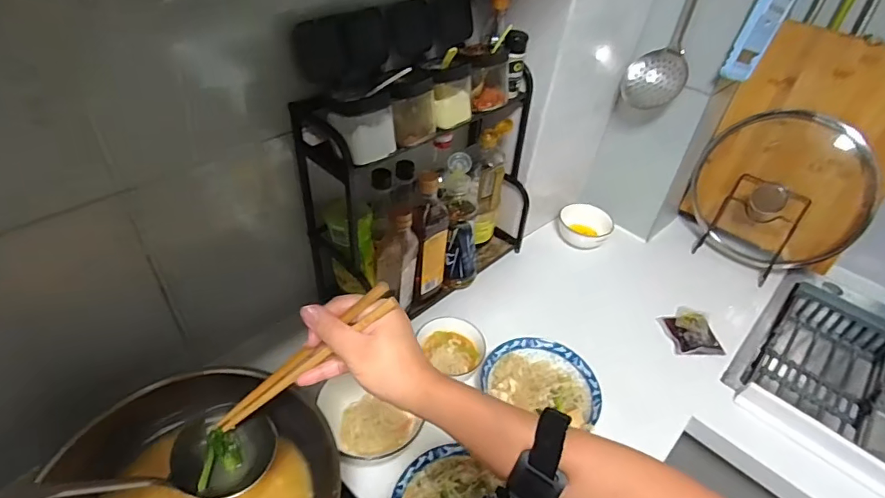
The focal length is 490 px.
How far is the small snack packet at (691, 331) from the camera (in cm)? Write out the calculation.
Endpoints: (657, 318), (724, 354)
Real span ≈ 14.0 cm
Span in the image = √((724 − 657)² + (354 − 318)²) = 76 px
Depth = focal length × real span ÷ span in the image = 490 × 14.0 ÷ 76 = 90.3 cm
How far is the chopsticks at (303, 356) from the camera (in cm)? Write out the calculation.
Endpoints: (215, 426), (387, 294)
Real span ≈ 18.6 cm
Span in the image = √((387 − 215)² + (426 − 294)²) = 217 px
Depth = focal length × real span ÷ span in the image = 490 × 18.6 ÷ 217 = 42.0 cm
